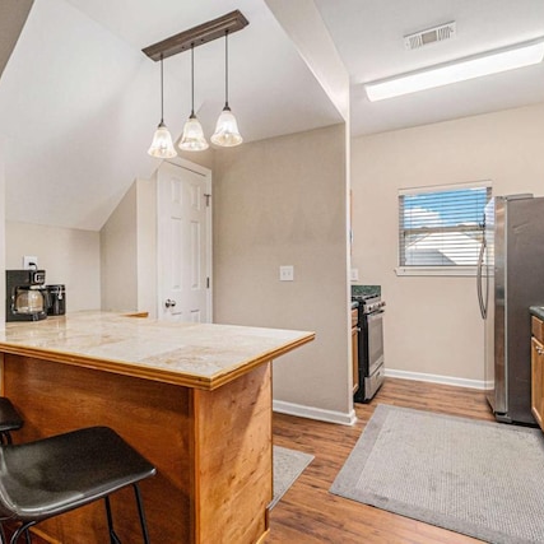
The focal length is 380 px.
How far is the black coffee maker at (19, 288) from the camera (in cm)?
218.2
